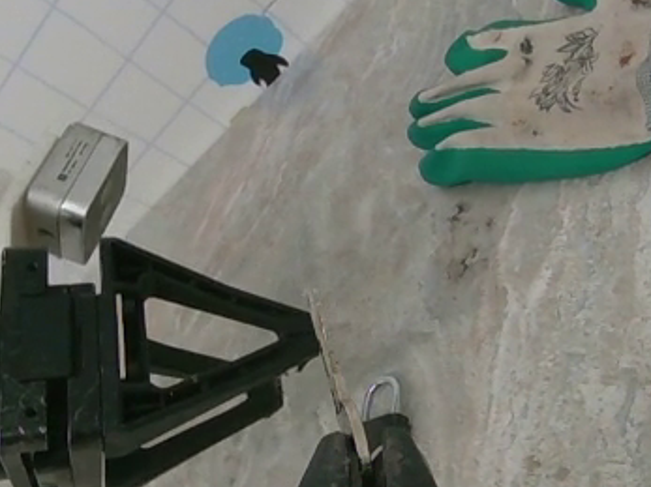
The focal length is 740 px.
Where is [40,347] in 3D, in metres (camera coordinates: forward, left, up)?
(0.219, 0.083, -0.030)

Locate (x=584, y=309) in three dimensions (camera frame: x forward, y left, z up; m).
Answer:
(0.282, -0.100, -0.026)

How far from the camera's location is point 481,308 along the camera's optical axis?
1.074 feet

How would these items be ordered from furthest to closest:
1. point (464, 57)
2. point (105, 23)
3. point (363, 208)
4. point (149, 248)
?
1. point (149, 248)
2. point (105, 23)
3. point (363, 208)
4. point (464, 57)

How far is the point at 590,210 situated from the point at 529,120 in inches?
2.19

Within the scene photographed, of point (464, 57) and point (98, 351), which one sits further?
point (464, 57)

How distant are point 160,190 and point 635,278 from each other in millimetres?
645

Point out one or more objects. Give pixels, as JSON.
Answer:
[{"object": "key", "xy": [331, 351]}]

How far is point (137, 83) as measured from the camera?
0.734 metres

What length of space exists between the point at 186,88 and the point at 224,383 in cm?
54.6

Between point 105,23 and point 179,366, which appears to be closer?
point 179,366

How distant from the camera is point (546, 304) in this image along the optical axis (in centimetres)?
29.8

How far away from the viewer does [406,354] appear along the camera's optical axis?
0.353 metres

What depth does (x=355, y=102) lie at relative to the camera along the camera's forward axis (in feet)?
1.714

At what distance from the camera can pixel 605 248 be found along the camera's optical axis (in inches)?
11.27

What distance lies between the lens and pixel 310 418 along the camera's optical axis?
39.2 cm

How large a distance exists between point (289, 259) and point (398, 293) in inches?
5.09

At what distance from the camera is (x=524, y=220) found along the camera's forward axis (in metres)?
0.330
